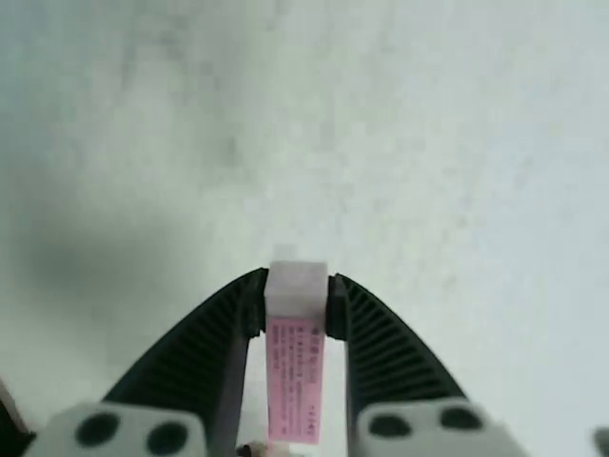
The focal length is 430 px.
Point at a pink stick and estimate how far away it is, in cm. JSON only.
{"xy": [294, 367], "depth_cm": 13.3}
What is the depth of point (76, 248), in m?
0.22
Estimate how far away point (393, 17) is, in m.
0.18
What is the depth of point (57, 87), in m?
0.19
